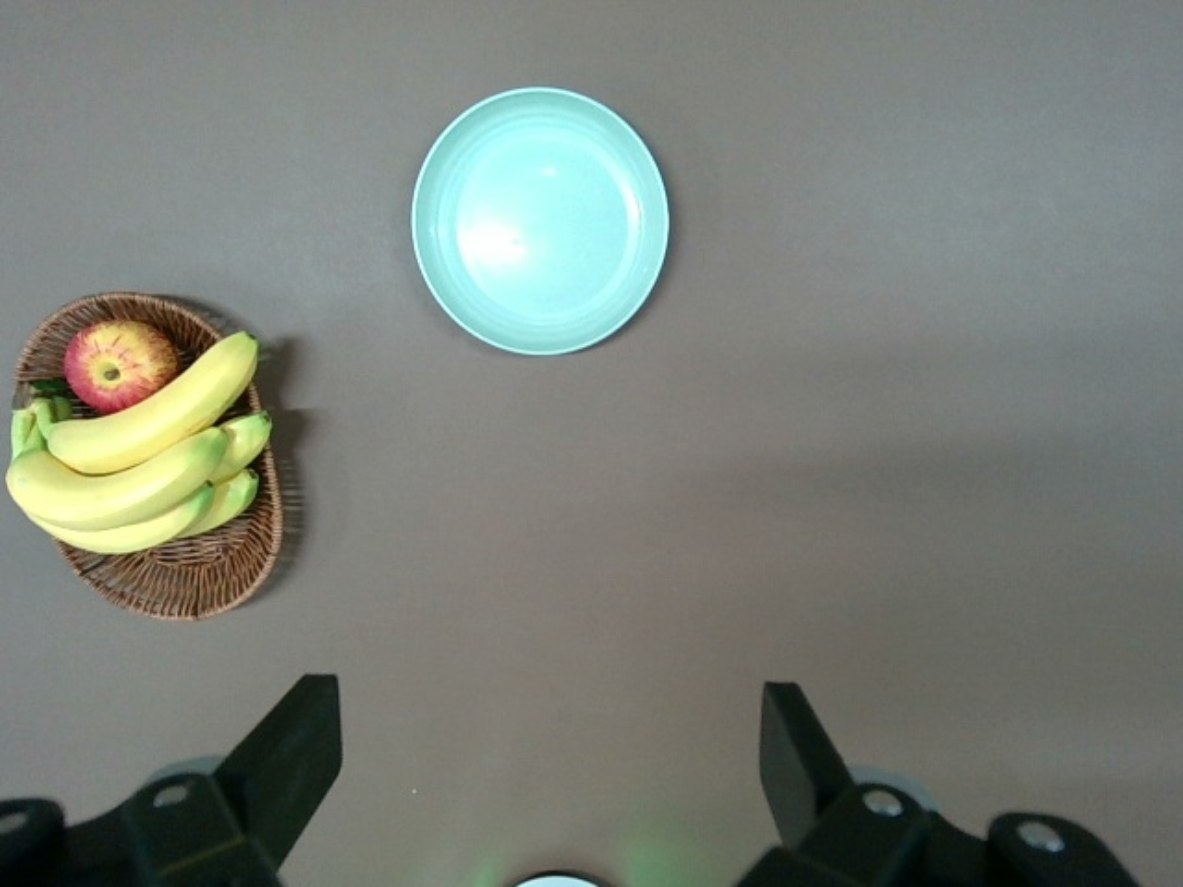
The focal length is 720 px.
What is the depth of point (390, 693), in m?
0.669
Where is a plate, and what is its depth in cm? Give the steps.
Position in the image: (540, 207)
Endpoints: (540, 87), (540, 353)
Size in pixels = 353 - 87 = 266 px
Actual size ≈ 19.9 cm
Distance from the camera = focal length * actual size / size in pixels = 720 * 19.9 / 266 = 53.9 cm
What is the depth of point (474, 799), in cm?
69.2
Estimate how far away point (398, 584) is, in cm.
64.5
